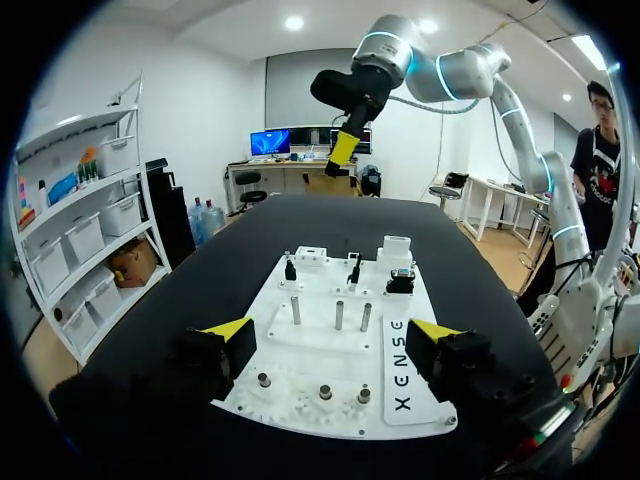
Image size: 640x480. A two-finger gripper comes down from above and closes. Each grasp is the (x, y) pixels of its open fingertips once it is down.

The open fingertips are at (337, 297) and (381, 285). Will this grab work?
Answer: No

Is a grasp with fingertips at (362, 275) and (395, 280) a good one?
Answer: No

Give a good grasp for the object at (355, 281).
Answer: [[343, 289], [367, 267]]

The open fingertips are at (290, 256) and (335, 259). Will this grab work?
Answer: Yes

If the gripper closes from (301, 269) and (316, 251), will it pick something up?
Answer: Yes

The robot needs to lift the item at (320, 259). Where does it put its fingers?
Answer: [[288, 258], [335, 262]]

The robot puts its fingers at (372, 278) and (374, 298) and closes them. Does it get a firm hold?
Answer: No

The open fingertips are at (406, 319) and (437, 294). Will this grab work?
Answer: No

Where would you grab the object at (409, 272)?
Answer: [[380, 288], [417, 288]]

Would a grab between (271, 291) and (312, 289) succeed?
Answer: No

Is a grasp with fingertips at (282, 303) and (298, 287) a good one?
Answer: No

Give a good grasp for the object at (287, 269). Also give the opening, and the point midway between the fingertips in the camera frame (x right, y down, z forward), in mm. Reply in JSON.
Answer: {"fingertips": [[275, 285], [306, 274]], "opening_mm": 52, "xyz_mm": [-57, 52, 306]}

